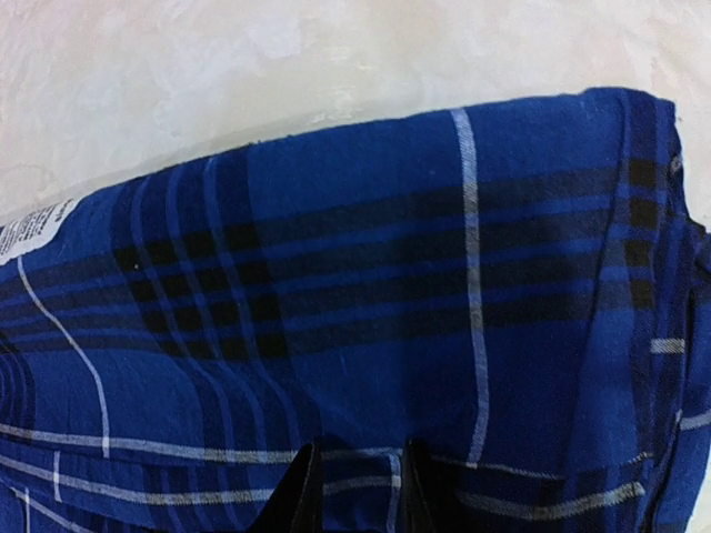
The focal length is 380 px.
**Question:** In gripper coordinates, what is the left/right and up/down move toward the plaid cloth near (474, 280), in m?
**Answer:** You'd move 0.024 m right and 0.051 m up.

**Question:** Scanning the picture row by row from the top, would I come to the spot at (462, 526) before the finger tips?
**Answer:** No.

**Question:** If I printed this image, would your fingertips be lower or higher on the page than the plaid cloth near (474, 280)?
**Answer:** In the image, the fingertips appear lower than the plaid cloth near (474, 280).

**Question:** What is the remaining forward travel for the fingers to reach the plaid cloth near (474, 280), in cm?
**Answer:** Approximately 0.6 cm.

